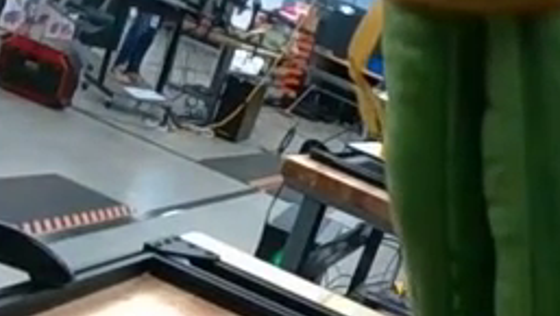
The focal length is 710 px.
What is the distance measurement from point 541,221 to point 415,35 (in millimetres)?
18

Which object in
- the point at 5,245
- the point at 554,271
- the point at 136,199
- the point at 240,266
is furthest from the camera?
the point at 136,199

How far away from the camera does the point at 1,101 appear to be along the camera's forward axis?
4916 millimetres

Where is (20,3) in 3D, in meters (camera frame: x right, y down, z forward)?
(-1.685, -1.005, 5.359)

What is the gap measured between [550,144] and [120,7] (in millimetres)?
5683

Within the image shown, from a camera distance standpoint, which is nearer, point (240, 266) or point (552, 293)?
point (552, 293)

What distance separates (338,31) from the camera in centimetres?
536.7

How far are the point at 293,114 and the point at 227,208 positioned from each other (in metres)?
1.673

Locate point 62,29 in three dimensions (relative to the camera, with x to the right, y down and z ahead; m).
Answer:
(-1.458, -0.860, 5.453)

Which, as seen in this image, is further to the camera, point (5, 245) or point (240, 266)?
point (240, 266)

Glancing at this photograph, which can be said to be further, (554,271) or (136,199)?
(136,199)

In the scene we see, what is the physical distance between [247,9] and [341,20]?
698mm

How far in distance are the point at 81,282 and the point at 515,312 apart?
60.5cm

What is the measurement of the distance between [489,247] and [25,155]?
162.57 inches

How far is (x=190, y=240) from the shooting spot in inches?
33.00

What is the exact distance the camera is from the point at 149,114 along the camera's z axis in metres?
5.687

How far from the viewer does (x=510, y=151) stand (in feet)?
0.175

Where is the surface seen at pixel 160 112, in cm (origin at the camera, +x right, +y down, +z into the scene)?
(-85.3, -31.8, 565.2)

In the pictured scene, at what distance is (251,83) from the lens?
18.490 feet

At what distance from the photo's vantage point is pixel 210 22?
217.28 inches

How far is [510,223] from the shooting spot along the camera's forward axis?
5.4 centimetres

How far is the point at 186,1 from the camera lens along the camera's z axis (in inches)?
216.55

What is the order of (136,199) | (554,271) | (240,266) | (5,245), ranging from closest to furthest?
(554,271) < (5,245) < (240,266) < (136,199)
